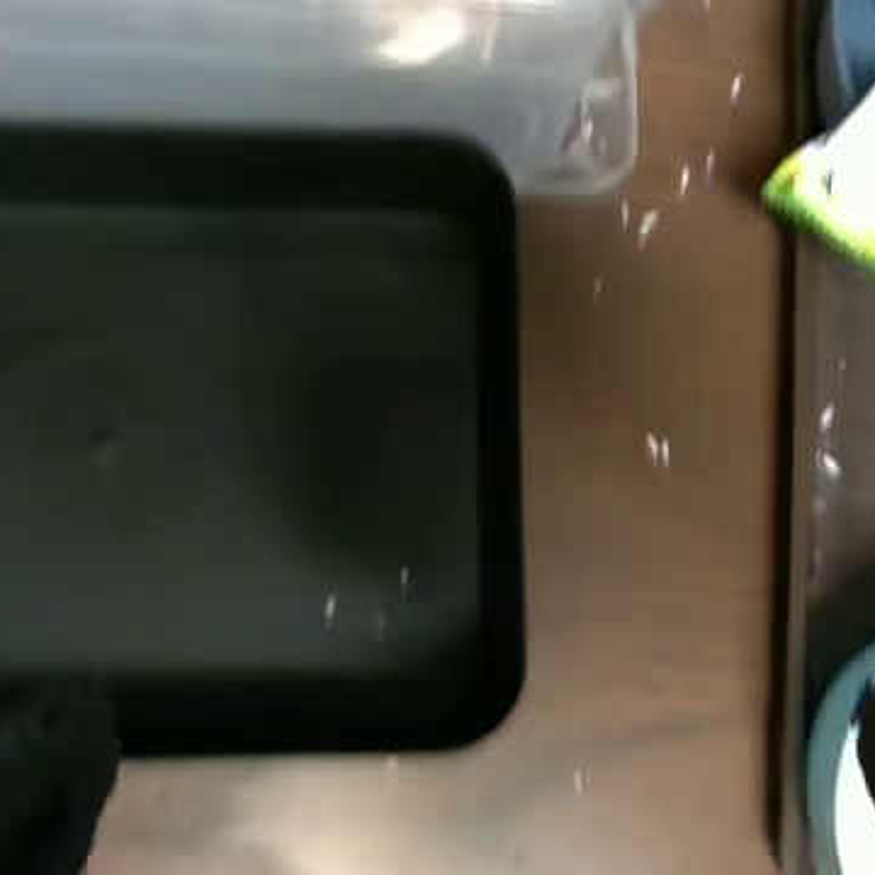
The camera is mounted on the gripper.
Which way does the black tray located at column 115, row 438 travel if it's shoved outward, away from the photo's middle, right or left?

left

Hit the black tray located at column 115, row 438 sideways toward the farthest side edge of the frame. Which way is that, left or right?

right

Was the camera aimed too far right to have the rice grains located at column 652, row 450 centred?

no

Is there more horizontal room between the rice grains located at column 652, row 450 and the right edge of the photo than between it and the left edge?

no

